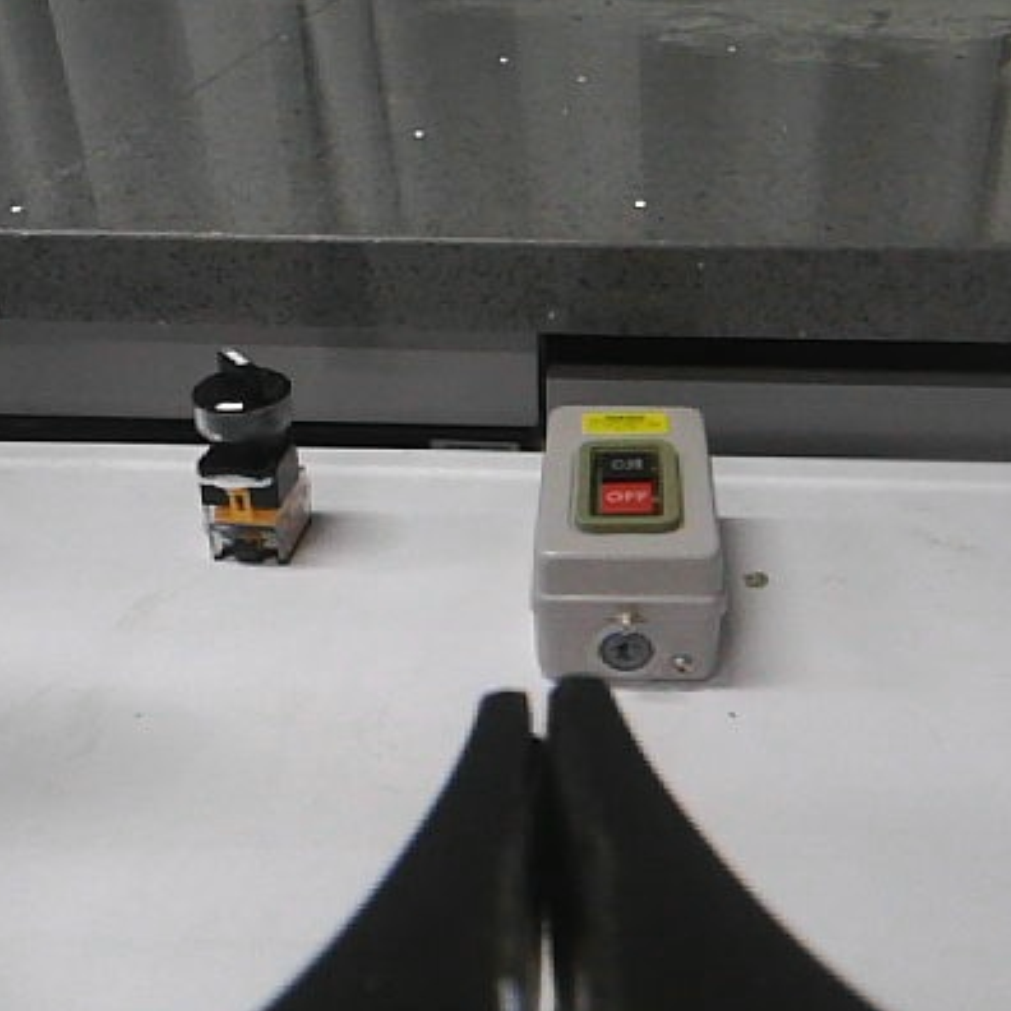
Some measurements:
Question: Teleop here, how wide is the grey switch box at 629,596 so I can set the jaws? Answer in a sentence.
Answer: I'd put it at 2.2 inches.

